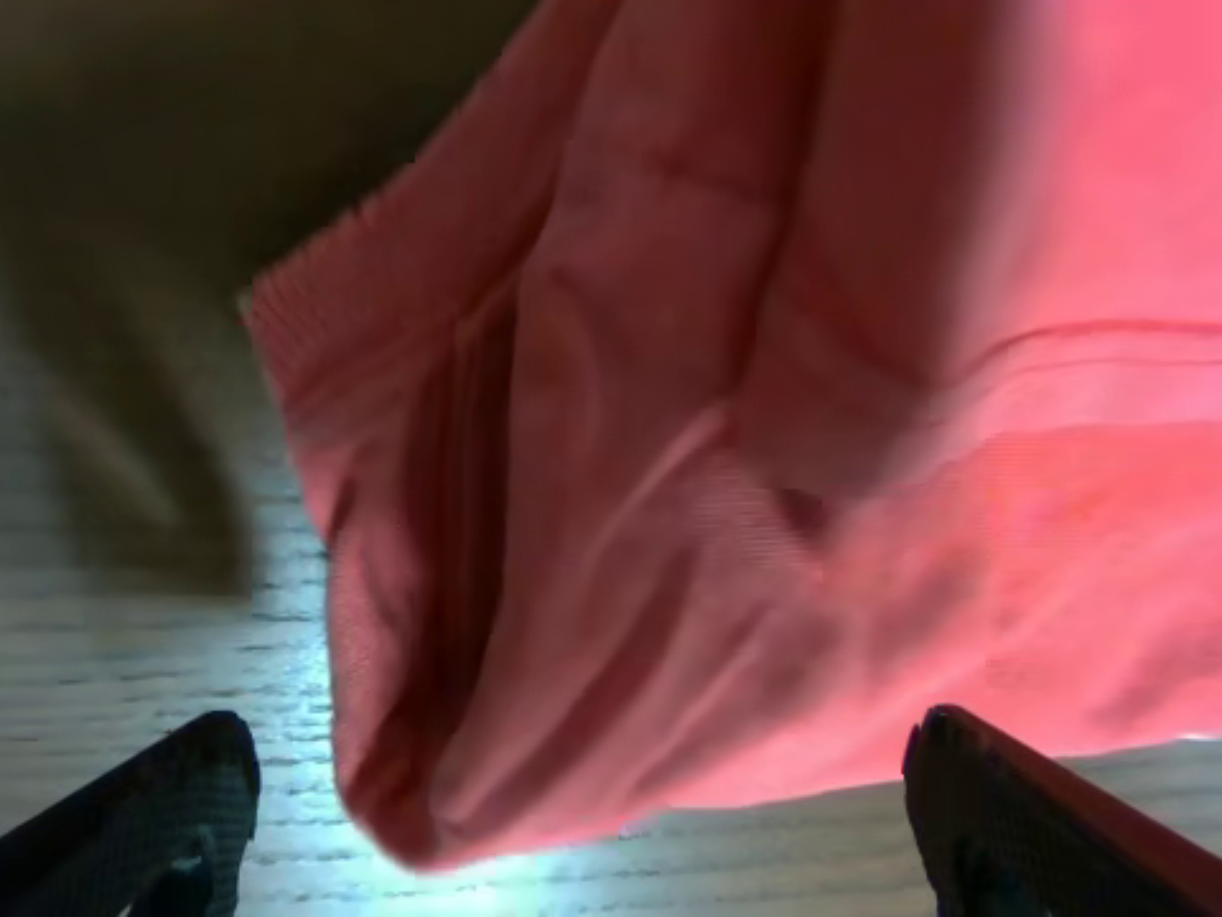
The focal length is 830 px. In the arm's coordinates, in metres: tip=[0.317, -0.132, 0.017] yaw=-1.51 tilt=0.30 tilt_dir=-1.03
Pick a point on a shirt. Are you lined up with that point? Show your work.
Shirt: at (780, 434)
Where the gripper would land: (553, 697)
Gap right in the picture ≈ 0.030 m
Gap up in the picture ≈ 0.032 m
Picture right, in the arm's axes = (cos(yaw), sin(yaw)) = (cos(-1.51), sin(-1.51)) = (0.061, -0.998)
Picture up, in the arm's axes = (-sin(yaw), cos(yaw)) = (0.998, 0.061)
Move = gap right * picture right + gap up * picture up = 0.030 * (0.061, -0.998) + 0.032 * (0.998, 0.061) = (0.034, -0.028) m
Goal = tip + move = (0.317, -0.132) + (0.034, -0.028) = (0.351, -0.160) m
Length of the move = sqrt(0.034^2 + (-0.028)^2) = 0.044 m
Lined up (within 0.02 m)? 0.044 >= 0.02, so no
